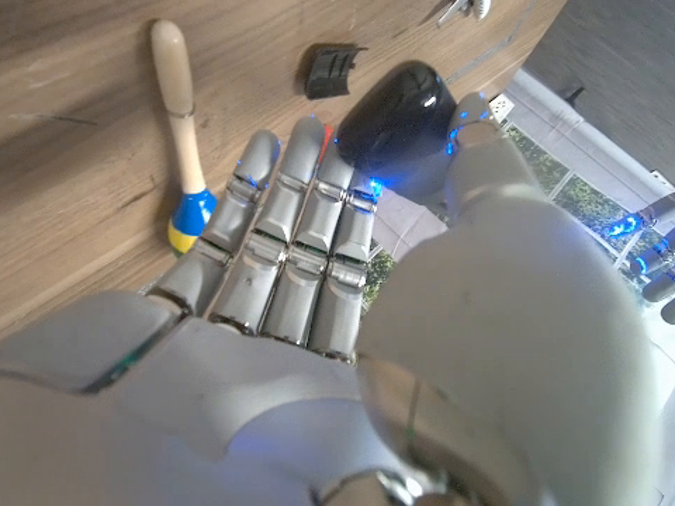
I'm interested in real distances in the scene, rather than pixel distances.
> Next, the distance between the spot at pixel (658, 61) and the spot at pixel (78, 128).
about 220.7cm
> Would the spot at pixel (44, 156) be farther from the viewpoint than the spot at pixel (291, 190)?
yes
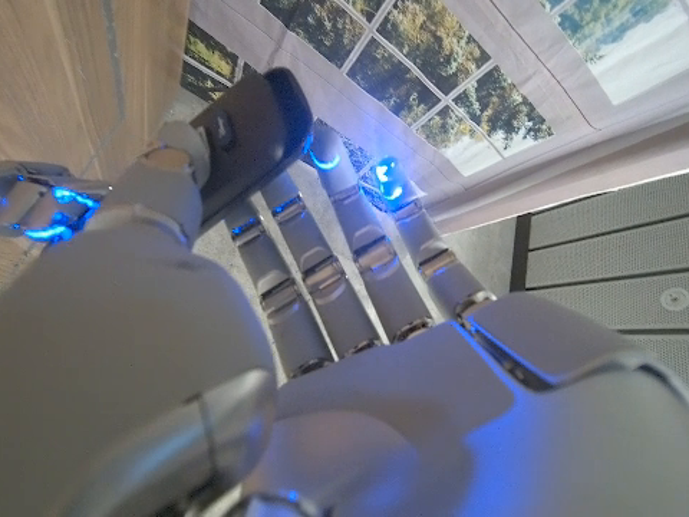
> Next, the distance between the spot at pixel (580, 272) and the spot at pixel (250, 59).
about 138.8cm
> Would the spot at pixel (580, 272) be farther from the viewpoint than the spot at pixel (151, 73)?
yes
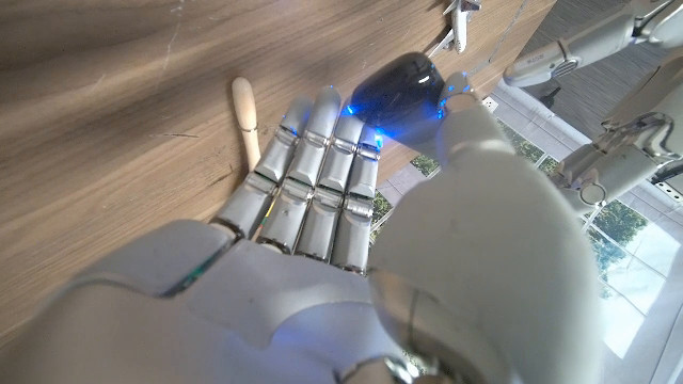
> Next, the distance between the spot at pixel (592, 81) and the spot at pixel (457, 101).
about 214.3cm
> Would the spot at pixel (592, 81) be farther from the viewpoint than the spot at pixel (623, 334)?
yes
